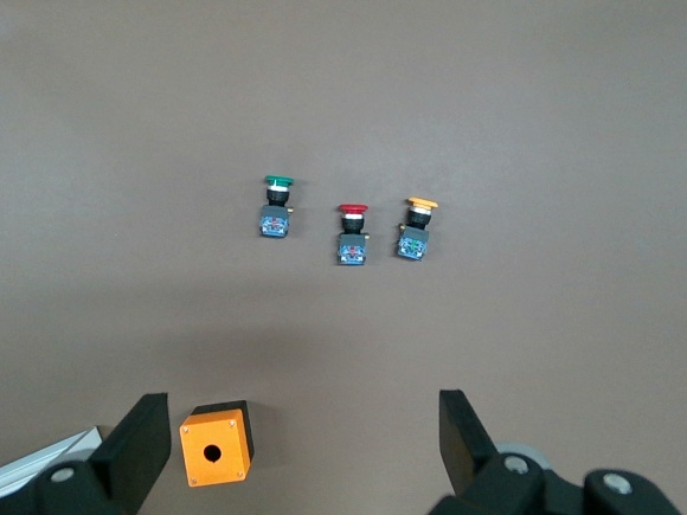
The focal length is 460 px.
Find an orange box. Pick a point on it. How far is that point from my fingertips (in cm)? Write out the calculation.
Where the fingertips would meet: at (304, 399), depth ≈ 16.4 cm
Orange box: at (217, 437), depth ≈ 56.4 cm
Forward = object depth - fingertip depth = 56.4 - 16.4 = 40.0 cm
Right of the fingertips ≈ -13.4 cm
Down from the fingertips ≈ 19.4 cm
Total distance = √(forward² + right² + down²) = √(40.0² + (-13.4)² + 19.4²) = 46.4 cm
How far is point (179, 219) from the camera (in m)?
0.62
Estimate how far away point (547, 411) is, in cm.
61.4
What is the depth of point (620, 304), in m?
0.61
